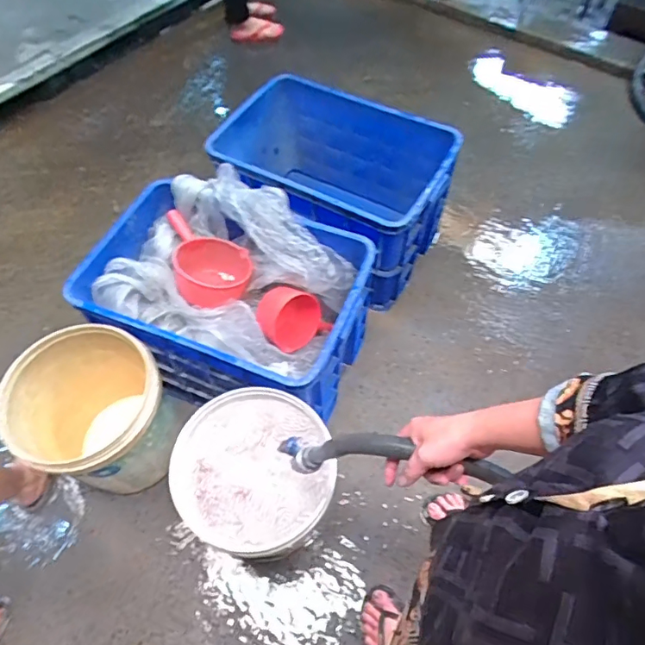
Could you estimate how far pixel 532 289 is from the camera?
1607 mm

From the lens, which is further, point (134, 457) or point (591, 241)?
point (591, 241)

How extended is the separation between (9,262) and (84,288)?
0.687 m

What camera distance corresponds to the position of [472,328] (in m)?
1.491

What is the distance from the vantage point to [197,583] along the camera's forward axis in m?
1.158

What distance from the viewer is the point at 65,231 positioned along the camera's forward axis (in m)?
1.793

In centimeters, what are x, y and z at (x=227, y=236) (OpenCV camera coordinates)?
(-24.9, -22.4, 129.6)

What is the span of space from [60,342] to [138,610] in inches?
24.79

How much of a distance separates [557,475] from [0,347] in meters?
1.698

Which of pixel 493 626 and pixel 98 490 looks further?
pixel 98 490

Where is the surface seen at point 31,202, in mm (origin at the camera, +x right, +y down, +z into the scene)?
(-1121, -463, 1908)

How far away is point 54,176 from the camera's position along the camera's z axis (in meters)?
1.969

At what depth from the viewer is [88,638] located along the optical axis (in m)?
1.103

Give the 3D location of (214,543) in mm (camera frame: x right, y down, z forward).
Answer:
(-198, 405, 907)

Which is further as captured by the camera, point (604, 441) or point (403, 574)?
point (403, 574)

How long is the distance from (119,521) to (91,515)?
2.85 inches

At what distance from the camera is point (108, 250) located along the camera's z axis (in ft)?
3.939

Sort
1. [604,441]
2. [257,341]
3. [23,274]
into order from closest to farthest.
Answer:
1. [604,441]
2. [257,341]
3. [23,274]

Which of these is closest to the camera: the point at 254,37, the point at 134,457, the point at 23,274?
the point at 134,457

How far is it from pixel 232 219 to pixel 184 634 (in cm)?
96.5

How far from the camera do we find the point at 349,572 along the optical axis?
1.162 m

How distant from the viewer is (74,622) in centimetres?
113.4

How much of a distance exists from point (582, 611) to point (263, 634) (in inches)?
42.68
